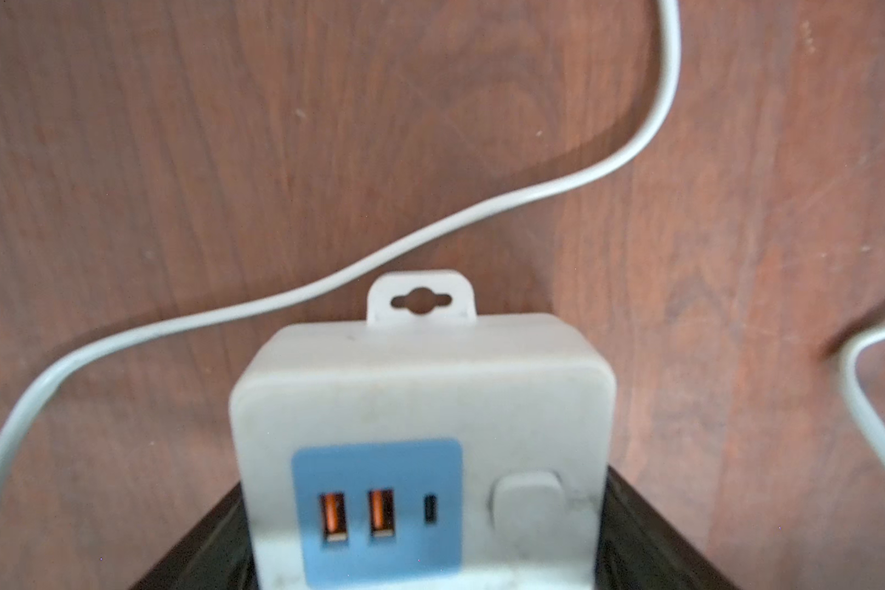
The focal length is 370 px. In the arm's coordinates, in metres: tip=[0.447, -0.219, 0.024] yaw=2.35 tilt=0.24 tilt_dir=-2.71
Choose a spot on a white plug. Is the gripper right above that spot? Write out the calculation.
White plug: at (423, 433)
Spot straight below the gripper: (435, 473)
Gap right in the image: about -0.004 m
Gap up in the image: about 0.029 m
Image right, in the arm's axes = (cos(yaw), sin(yaw)) = (cos(2.35), sin(2.35)) = (-0.703, 0.711)
Image up, in the arm's axes = (-sin(yaw), cos(yaw)) = (-0.711, -0.703)
Move = gap right * image right + gap up * image up = -0.004 * (-0.703, 0.711) + 0.029 * (-0.711, -0.703) = (-0.018, -0.023) m
Target = tip + move = (0.447, -0.219) + (-0.018, -0.023) = (0.429, -0.242) m
Distance to move = sqrt((-0.018)^2 + (-0.023)^2) = 0.029 m
Lined up (within 0.02 m)? 0.029 >= 0.02, so no
